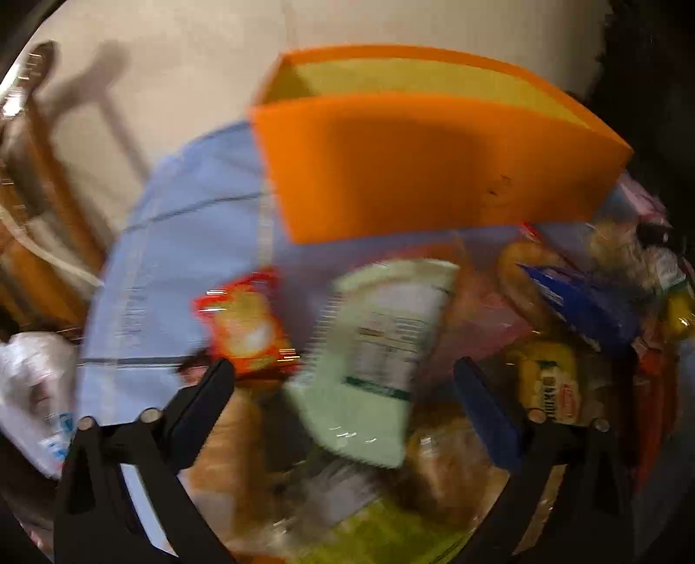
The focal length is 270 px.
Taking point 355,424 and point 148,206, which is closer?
point 355,424

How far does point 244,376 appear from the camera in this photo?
0.416 feet

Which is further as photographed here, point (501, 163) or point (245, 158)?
point (245, 158)

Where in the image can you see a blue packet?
[578,299]

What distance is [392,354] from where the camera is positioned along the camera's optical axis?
10.4 centimetres

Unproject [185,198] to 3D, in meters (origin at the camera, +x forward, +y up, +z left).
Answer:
(0.252, 0.099, 0.177)

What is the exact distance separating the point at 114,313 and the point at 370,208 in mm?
252

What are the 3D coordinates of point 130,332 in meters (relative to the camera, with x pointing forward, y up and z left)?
(0.176, -0.040, 0.185)

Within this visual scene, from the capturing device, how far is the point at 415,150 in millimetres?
144

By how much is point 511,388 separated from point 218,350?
17.2 centimetres

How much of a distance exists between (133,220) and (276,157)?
0.796 ft

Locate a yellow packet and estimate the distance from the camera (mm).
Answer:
[547,382], 110 mm

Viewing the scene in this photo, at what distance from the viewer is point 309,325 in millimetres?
175

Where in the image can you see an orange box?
[435, 168]

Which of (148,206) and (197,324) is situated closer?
(197,324)

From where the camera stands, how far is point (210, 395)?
77 millimetres

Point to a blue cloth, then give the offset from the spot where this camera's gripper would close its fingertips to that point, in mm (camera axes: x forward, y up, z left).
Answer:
[183, 242], offset (89, 77, 152)

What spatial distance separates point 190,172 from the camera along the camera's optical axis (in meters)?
0.277

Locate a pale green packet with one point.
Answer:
[374,360]

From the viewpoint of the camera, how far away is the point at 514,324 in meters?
0.152

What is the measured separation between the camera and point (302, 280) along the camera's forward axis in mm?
193

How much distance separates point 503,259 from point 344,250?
0.127 meters

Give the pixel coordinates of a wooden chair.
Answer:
(59, 184)
